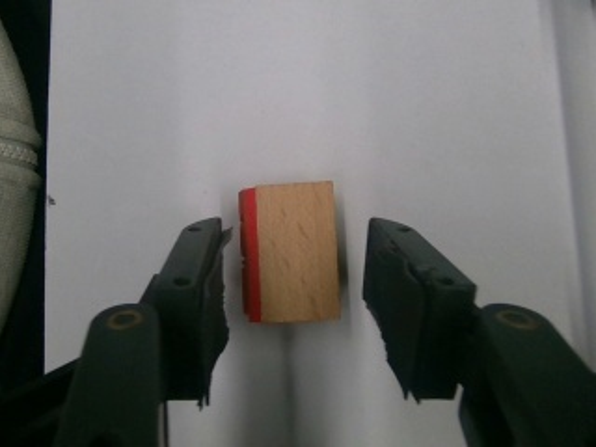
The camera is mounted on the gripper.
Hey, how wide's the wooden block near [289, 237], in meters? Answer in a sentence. A grasp on the wooden block near [289, 237] requires a jaw opening of about 0.023 meters.
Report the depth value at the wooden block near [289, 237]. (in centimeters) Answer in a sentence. The wooden block near [289, 237] appears at a camera distance of 10.3 centimeters.
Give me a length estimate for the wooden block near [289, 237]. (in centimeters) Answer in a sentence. The real-world length of the wooden block near [289, 237] comes to approximately 3.4 centimeters.
